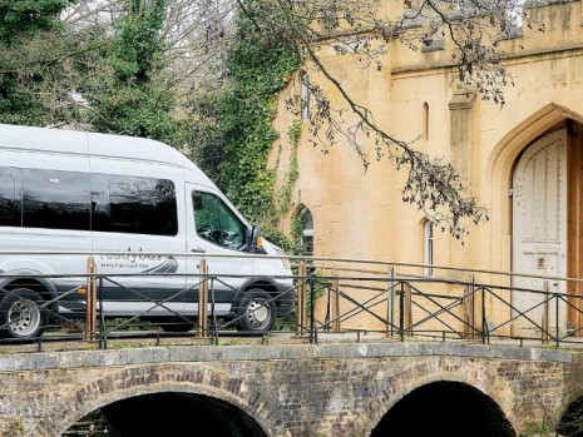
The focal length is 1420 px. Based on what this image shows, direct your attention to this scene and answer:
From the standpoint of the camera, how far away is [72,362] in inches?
522

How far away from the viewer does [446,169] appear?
491 inches

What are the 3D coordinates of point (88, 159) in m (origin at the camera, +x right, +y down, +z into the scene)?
(-2.20, -0.64, 15.38)

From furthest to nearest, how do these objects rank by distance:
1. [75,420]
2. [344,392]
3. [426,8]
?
[426,8] → [344,392] → [75,420]

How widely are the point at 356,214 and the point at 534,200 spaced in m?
2.90

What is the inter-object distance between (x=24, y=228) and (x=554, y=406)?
25.4 ft

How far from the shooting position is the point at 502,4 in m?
12.3

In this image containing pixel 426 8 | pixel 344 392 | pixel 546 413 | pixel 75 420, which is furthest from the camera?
pixel 426 8

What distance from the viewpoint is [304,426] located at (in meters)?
15.3

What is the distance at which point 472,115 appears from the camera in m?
22.0

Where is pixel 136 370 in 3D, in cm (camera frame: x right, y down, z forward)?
(-151, 147, 1376)

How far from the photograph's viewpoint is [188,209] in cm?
1620

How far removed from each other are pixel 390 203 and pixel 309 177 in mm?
1576

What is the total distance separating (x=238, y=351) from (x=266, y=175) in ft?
31.1

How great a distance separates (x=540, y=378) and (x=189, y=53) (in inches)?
593

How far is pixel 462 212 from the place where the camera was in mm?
12367

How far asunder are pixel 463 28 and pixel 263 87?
11.9 metres

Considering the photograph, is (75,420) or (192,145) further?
(192,145)

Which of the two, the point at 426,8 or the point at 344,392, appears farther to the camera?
the point at 426,8

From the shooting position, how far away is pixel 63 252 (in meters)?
13.4

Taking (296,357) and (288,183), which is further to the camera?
(288,183)

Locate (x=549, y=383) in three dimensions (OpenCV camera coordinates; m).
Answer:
(3.39, 2.17, 18.62)

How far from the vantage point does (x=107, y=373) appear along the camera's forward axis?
13.5m
